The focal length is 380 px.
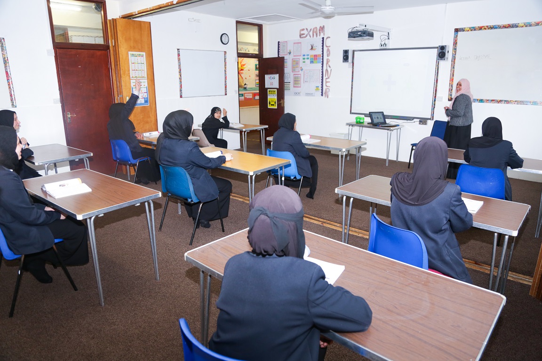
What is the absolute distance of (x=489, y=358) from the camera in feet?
6.98

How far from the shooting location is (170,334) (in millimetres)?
2342

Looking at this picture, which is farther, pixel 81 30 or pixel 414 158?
pixel 81 30

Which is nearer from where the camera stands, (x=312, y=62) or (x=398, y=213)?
(x=398, y=213)

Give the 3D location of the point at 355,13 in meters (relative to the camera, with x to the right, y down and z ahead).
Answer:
(1.61, -3.16, 7.11)

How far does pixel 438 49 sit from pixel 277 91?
351 cm

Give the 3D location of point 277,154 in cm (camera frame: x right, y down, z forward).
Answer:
(8, -30, 436)

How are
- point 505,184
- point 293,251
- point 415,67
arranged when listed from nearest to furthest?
point 293,251
point 505,184
point 415,67

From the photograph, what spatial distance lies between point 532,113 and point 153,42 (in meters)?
6.23

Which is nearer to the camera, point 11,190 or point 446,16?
point 11,190

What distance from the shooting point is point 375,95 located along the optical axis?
23.8 ft

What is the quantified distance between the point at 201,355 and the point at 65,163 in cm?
564

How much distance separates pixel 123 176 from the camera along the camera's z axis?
20.2ft

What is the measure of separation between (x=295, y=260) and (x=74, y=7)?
596cm

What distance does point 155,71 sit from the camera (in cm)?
660

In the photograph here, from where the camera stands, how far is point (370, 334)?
1.28 metres

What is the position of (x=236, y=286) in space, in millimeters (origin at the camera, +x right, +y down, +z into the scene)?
(-110, 339, 1195)

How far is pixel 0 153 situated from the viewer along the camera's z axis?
2490 mm

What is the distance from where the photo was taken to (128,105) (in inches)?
206

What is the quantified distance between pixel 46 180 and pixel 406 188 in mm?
2970

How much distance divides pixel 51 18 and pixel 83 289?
4232 millimetres

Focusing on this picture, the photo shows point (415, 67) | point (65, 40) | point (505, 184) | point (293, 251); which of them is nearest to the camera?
point (293, 251)

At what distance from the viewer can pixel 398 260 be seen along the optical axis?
193 centimetres
